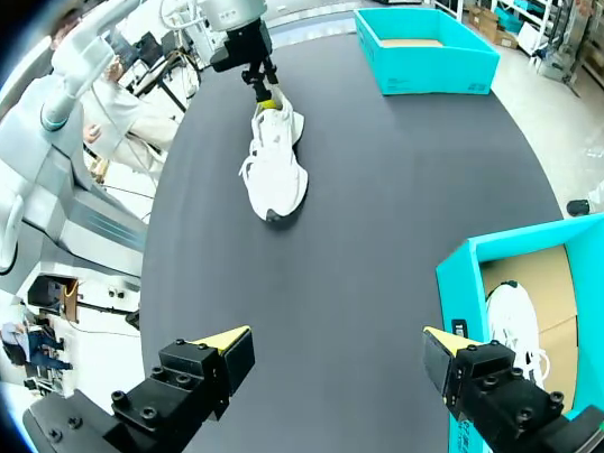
Say how far the spot at (265, 410) is from the spot at (458, 292). I need it in centimetres. -> Between the spot at (265, 410) and the spot at (458, 292), the distance is 35.7 centimetres.
Compared with the spot at (458, 292), is the spot at (265, 410) closer to the camera? -> No.
Need depth of the spot at (234, 322) from the camera. I need it in centimetres. -> Along the camera's viewing axis, the spot at (234, 322) is 38.3 centimetres out.
Length of the straight line joining the spot at (523, 204) and the spot at (191, 95)? I need it in centimetres. -> As the crow flies, the spot at (523, 204) to the spot at (191, 95) is 235.2 centimetres.
How far from the camera would you say the spot at (523, 204) is? I need it in centimetres. -> The spot at (523, 204) lies at roughly 29.4 centimetres from the camera.
